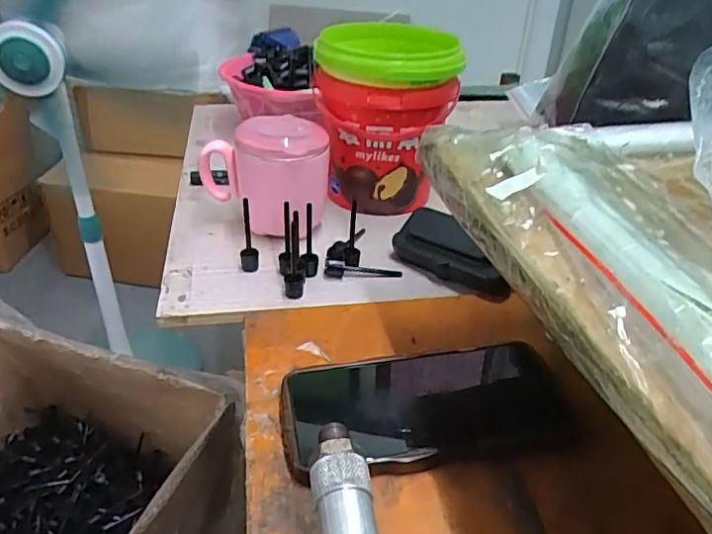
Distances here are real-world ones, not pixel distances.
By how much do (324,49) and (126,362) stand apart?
19.34 inches

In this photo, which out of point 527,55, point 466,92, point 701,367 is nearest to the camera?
point 701,367

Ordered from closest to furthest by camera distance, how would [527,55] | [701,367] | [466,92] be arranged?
1. [701,367]
2. [466,92]
3. [527,55]

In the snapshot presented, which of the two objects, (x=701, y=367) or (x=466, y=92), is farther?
(x=466, y=92)

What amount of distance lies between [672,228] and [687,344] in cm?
9.2

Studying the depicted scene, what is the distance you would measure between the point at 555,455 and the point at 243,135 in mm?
327

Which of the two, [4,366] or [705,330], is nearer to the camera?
[705,330]

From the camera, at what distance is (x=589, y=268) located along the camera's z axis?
0.698 ft

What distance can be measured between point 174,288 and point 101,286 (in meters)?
0.865

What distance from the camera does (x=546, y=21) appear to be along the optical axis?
1.664 meters

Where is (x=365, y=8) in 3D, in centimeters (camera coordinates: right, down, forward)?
(2.0, -54.4, 120.4)

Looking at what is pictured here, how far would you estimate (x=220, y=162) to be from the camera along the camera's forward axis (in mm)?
586

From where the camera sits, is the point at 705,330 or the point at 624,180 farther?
the point at 624,180

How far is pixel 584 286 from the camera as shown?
20.9 cm

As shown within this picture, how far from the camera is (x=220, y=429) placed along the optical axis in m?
0.685

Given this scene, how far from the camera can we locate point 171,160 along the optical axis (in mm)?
1597

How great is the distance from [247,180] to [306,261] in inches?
3.98

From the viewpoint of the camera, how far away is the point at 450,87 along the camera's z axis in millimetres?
507

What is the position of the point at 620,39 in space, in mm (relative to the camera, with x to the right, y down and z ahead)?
(177, -153, 384)

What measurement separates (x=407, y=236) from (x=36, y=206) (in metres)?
1.567

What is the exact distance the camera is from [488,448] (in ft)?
1.042

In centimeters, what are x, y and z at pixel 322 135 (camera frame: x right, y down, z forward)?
(-2.7, -10.8, 47.2)

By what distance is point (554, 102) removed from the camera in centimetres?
45.5
